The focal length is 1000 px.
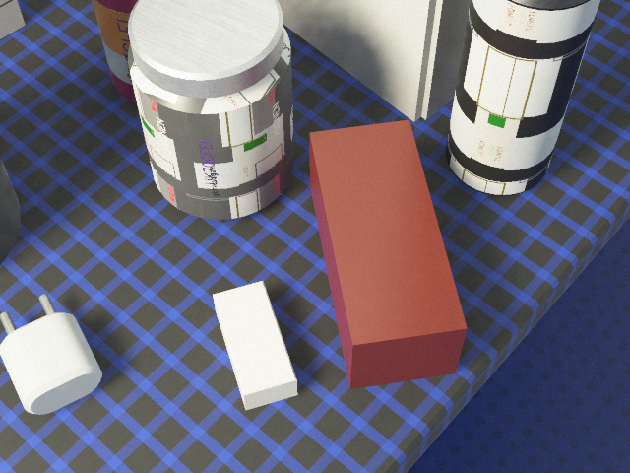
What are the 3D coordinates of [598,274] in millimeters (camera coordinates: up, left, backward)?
(-51, -383, -1353)

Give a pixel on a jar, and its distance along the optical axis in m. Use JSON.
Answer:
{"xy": [215, 101], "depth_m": 0.426}

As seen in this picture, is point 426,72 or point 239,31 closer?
point 239,31

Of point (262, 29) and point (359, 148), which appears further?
point (359, 148)

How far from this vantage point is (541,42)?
41.3cm

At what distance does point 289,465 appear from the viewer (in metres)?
0.429

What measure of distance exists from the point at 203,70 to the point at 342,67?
0.514ft

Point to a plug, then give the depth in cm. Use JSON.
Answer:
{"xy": [48, 361], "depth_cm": 43.0}

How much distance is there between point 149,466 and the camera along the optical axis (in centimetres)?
42.9

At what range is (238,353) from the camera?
440 mm

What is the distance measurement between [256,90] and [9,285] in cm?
15.6

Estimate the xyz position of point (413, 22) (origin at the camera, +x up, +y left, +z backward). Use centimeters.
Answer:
(10.3, -4.7, -48.1)

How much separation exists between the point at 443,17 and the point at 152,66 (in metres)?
0.145

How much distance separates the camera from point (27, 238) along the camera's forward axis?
494 millimetres

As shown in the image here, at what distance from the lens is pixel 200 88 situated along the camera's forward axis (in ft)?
1.369

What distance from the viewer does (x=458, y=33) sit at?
0.497 m

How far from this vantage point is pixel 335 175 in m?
0.461

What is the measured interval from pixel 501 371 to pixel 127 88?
851mm

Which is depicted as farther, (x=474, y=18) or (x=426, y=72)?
(x=426, y=72)
